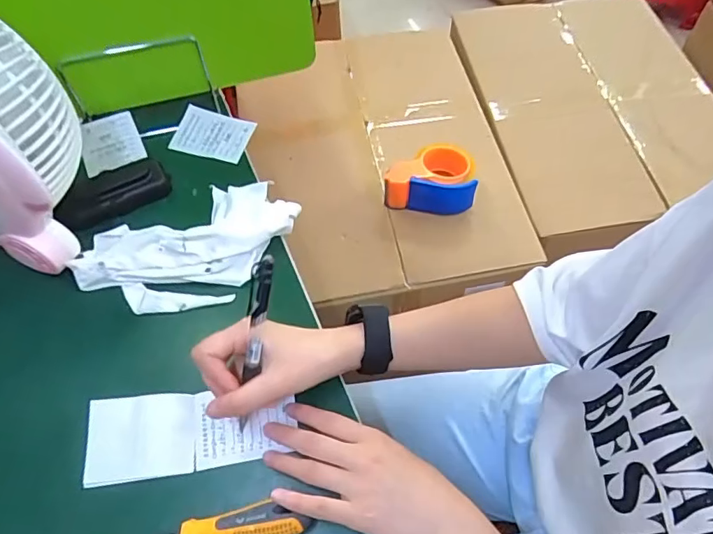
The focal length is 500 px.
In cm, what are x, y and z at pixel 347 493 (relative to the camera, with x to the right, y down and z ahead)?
(-0.6, 17.2, 36.4)

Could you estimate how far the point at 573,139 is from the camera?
898 mm

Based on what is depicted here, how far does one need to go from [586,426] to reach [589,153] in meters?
0.64

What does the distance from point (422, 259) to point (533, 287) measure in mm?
301

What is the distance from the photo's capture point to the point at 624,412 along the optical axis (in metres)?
0.35

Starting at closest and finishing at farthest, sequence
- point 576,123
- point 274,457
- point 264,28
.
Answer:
point 274,457
point 264,28
point 576,123

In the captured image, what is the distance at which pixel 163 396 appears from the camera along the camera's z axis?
42.9 cm

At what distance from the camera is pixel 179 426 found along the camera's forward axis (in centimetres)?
42.1

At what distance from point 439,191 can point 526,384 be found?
31.4cm

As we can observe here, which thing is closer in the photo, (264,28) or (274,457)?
(274,457)

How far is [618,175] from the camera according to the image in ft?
2.94

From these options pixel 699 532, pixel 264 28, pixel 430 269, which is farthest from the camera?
pixel 430 269

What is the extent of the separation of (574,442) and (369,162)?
1.835 ft

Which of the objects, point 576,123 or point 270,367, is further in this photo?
point 576,123

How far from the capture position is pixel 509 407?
1.823 ft

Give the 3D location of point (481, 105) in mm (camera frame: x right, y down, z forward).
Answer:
(222, -285, 882)

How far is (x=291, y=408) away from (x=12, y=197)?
280mm

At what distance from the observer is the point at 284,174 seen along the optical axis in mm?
817

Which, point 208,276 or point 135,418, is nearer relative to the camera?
point 135,418

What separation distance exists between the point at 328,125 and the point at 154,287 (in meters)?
0.51

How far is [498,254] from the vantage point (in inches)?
28.42

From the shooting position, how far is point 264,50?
609 millimetres

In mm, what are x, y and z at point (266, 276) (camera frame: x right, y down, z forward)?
(-67, 8, 380)
